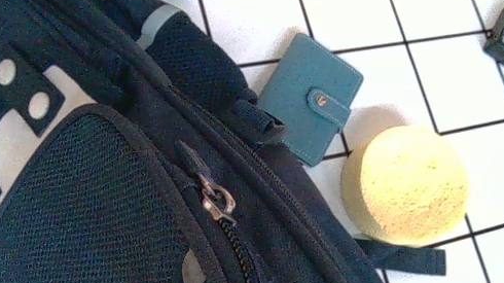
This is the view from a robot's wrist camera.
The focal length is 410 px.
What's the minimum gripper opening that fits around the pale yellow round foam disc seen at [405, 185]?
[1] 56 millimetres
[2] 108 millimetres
2
